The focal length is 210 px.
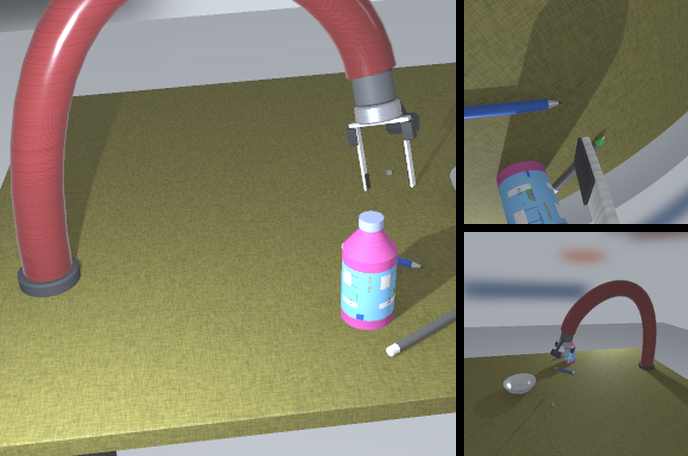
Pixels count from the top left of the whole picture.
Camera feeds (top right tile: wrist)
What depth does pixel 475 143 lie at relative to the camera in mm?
202

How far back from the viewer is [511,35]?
146 mm

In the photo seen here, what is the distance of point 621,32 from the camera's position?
0.19 meters

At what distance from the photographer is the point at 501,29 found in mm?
139

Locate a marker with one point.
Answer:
(489, 110)

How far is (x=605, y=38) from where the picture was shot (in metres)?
0.19

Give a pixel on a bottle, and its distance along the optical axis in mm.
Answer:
[535,219], 205 mm

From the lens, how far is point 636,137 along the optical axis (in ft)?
1.17
